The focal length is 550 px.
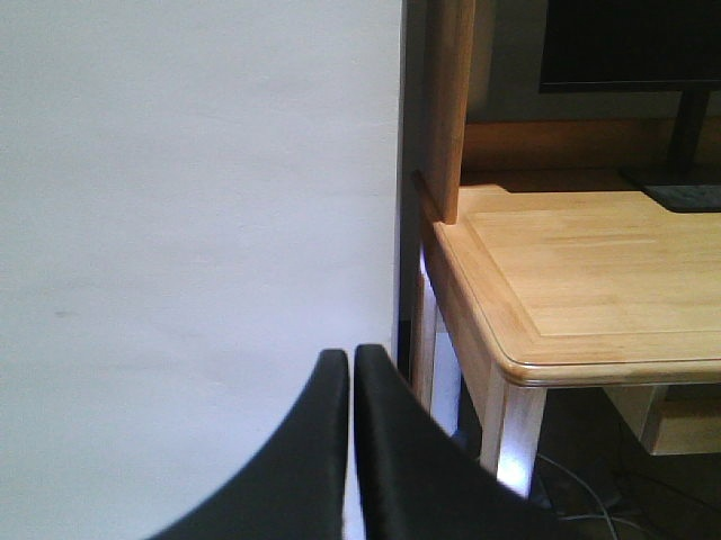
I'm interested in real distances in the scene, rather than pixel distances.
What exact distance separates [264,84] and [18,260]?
398 millimetres

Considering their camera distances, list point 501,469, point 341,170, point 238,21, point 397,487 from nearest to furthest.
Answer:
point 397,487, point 501,469, point 238,21, point 341,170

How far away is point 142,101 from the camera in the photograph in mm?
655

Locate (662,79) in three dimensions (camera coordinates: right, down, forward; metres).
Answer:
(0.409, -0.218, 0.734)

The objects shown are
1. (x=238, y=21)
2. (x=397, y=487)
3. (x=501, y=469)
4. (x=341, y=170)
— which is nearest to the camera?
(x=397, y=487)

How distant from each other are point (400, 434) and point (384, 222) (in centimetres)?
65.1

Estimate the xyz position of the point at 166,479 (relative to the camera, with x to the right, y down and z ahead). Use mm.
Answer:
(-291, 374, 903)

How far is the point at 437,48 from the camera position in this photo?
29.27 inches

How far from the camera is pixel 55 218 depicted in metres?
0.712

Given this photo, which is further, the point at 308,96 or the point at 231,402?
the point at 231,402

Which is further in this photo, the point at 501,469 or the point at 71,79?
the point at 71,79

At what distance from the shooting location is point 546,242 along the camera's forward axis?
67.3cm

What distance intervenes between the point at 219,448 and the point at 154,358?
19.0 cm

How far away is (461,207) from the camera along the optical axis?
0.794 m

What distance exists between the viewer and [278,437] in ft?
0.272

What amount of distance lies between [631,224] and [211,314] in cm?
56.9

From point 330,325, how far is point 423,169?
0.282 meters

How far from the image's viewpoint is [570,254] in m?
0.642

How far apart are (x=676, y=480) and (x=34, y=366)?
1.344 m

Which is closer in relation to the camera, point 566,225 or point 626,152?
point 566,225

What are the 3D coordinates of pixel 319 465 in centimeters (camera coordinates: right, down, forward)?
(-0.4, 2.9, 7.4)

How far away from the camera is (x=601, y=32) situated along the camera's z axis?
702 millimetres

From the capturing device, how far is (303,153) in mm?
690
